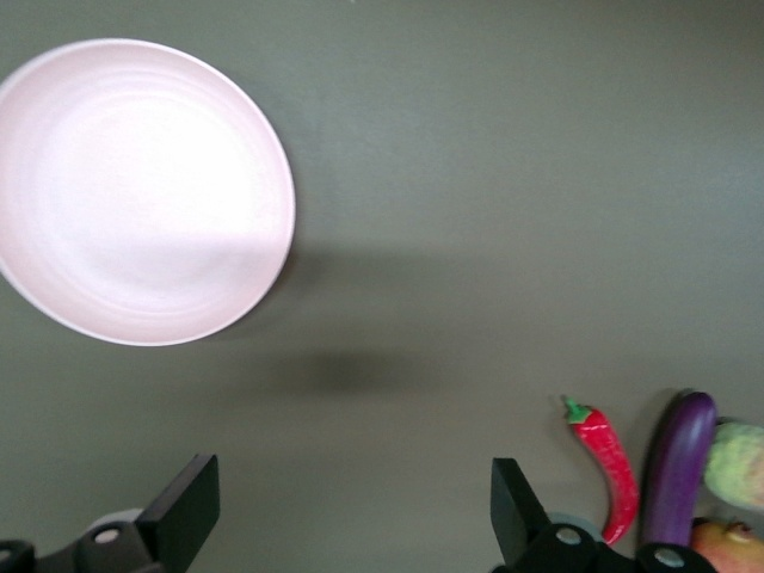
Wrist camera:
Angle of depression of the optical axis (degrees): 76
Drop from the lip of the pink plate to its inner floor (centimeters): 2.0
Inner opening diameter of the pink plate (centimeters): 19.2
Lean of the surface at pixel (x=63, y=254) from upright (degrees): 75
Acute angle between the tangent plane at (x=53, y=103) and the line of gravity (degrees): 58
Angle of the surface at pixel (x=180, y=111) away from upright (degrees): 84
